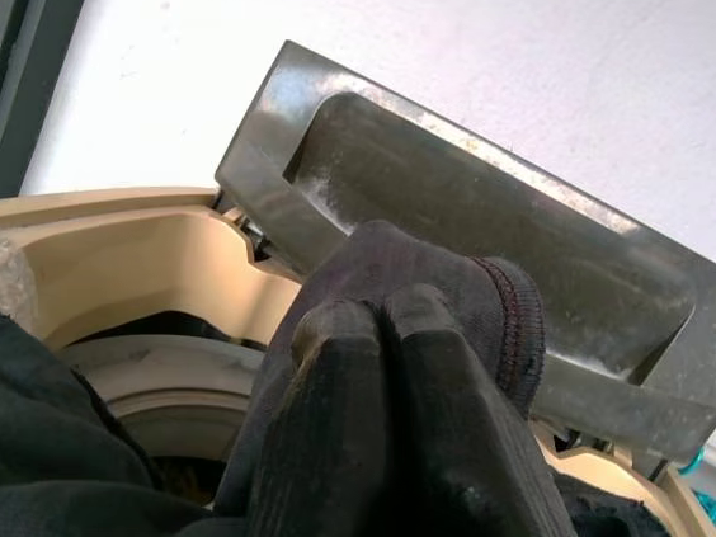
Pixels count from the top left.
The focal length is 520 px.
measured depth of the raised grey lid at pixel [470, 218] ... 17 inches
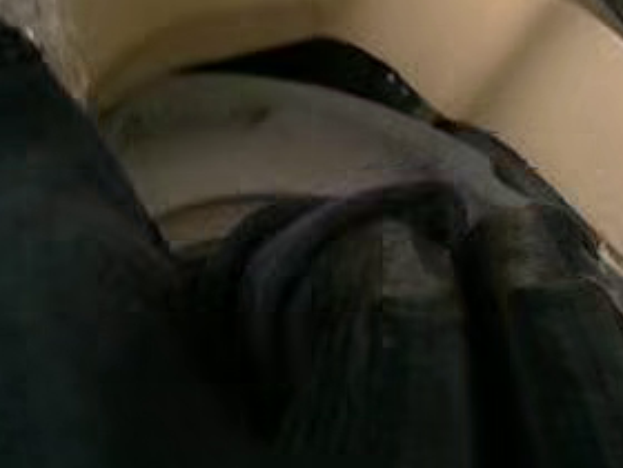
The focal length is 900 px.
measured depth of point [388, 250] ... 3 inches
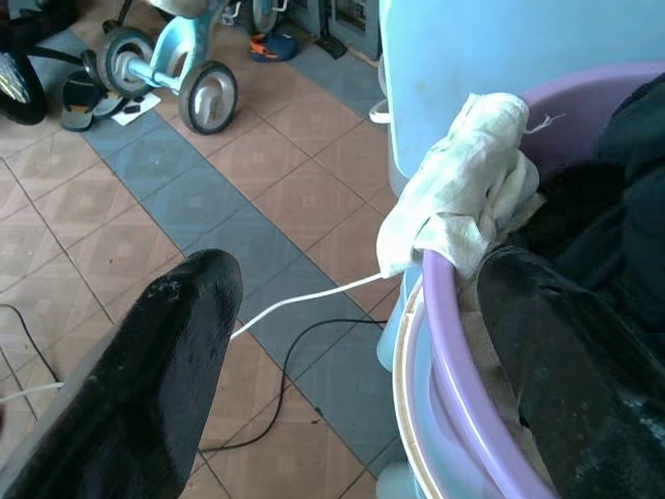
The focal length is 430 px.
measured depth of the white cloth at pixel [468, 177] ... 9 inches
